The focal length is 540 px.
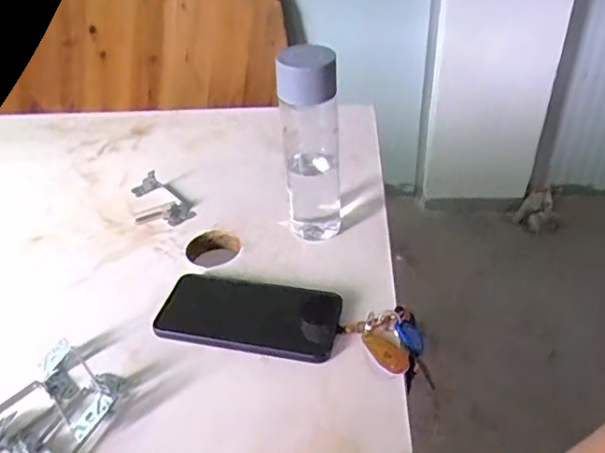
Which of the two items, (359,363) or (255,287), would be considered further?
(255,287)

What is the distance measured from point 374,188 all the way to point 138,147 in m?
0.346

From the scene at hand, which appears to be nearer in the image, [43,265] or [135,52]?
[43,265]

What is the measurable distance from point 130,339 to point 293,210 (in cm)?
21.3

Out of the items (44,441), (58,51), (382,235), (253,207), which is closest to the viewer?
(44,441)

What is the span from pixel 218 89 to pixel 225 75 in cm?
4.7

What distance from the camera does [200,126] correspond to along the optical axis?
786 millimetres

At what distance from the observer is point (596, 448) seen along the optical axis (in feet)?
1.139

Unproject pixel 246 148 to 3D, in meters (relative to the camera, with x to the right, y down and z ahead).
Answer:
(-0.076, -0.105, 0.737)

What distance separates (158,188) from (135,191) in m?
0.029

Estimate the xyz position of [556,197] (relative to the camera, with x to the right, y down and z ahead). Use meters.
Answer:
(0.729, -0.084, 1.561)

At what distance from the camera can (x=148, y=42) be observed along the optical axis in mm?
1461

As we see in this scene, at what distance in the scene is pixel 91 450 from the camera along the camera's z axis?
416mm

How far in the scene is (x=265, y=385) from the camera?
1.513 feet

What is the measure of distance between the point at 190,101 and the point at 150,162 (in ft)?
2.885

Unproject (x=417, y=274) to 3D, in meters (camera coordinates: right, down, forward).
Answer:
(0.342, 0.143, 1.614)

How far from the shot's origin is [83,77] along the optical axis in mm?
1479

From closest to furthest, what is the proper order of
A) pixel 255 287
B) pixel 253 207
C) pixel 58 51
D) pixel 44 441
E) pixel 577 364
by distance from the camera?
pixel 44 441
pixel 255 287
pixel 253 207
pixel 577 364
pixel 58 51

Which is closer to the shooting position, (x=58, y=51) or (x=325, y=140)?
(x=325, y=140)

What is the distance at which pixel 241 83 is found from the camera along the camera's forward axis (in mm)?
1529

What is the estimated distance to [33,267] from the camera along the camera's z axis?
60.0 centimetres

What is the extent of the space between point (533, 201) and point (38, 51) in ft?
4.633

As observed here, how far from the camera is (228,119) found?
804 millimetres
